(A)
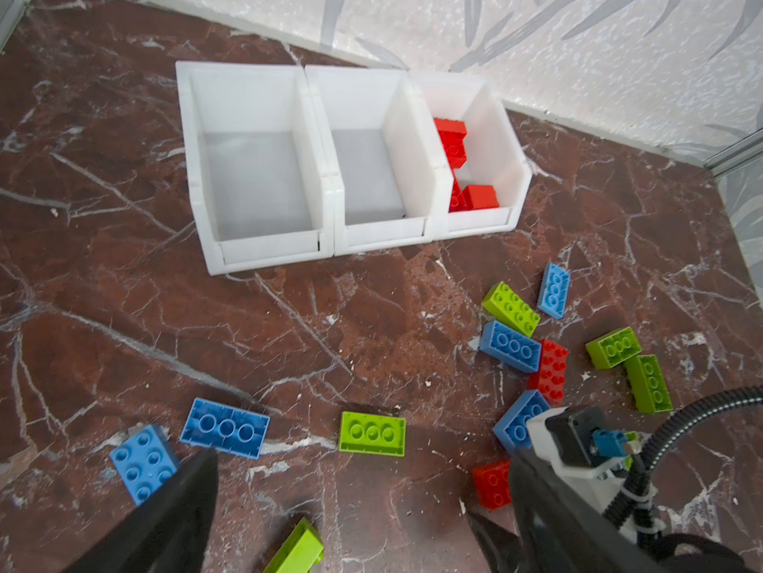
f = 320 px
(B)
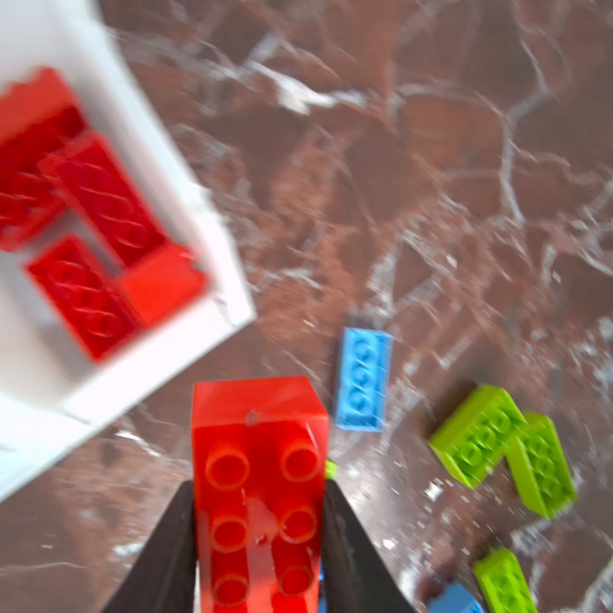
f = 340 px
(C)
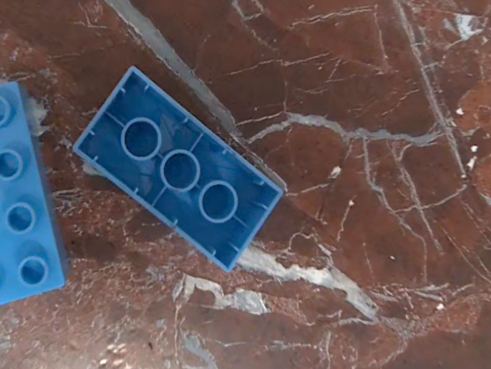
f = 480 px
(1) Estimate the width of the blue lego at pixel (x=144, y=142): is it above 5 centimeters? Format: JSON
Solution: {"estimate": false}
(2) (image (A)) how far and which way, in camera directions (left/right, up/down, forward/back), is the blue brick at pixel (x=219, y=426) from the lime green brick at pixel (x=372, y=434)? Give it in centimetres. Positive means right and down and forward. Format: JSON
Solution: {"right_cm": -12.9, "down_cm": -2.5, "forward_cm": -4.2}
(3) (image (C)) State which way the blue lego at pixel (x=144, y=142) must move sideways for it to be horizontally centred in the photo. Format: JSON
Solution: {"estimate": "right"}
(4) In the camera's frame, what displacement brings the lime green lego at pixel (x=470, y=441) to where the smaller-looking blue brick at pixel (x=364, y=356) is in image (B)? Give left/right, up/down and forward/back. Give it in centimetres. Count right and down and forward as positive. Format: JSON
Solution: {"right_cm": -7.9, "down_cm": -5.9, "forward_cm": -0.7}
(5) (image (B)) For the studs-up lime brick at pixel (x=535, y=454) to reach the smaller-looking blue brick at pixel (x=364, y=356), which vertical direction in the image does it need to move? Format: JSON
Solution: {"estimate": "up"}
